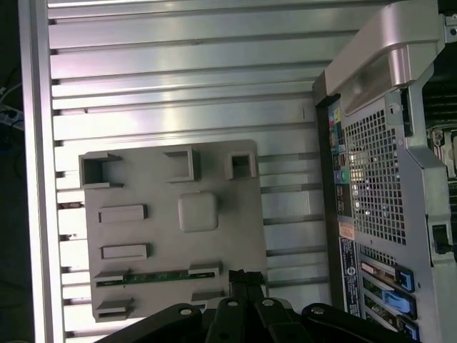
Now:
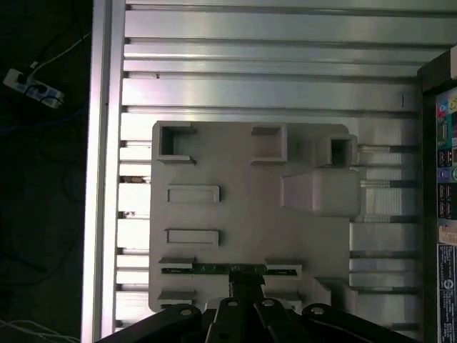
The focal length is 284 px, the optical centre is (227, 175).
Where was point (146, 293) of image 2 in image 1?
[90, 304]
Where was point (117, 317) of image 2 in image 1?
[66, 329]
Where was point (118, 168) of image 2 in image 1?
[56, 197]
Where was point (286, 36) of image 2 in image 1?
[195, 65]
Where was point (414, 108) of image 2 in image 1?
[313, 119]
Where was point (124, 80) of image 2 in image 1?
[55, 118]
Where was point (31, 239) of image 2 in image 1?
[15, 261]
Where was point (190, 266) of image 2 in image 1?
[121, 277]
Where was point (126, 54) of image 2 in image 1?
[54, 95]
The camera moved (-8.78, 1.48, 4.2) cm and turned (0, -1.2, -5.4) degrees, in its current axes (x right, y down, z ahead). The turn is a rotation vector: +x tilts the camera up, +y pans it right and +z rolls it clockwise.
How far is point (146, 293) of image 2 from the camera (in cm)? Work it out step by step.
Same point in image 1: (90, 304)
Lens distortion: small
Corrected for the turn = (90, 304) rotated by (0, 1.2, 5.4) degrees = (86, 290)
Shift in x = 86 - 146 = -60 px
Pixels from centre = 86 - 227 = -141 px
Depth = (focal length · move right - pixels from centre · move ahead) / shift = (284 · (-8.78) - (-141) · 4.2) / (-60) = (-2493.52 - (-592.2)) / (-60) = -1901.32 / (-60) = 31.7 cm
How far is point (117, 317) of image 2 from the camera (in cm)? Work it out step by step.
Same point in image 1: (66, 329)
Lens distortion: small
Corrected for the turn = (66, 329) rotated by (0, 1.2, 5.4) degrees = (60, 312)
Shift in x = 60 - 117 = -57 px
Pixels from centre = 60 - 227 = -167 px
Depth = (focal length · move right - pixels from centre · move ahead) / shift = (284 · (-8.78) - (-167) · 4.2) / (-57) = (-2493.52 - (-701.4)) / (-57) = -1792.12 / (-57) = 31.4 cm
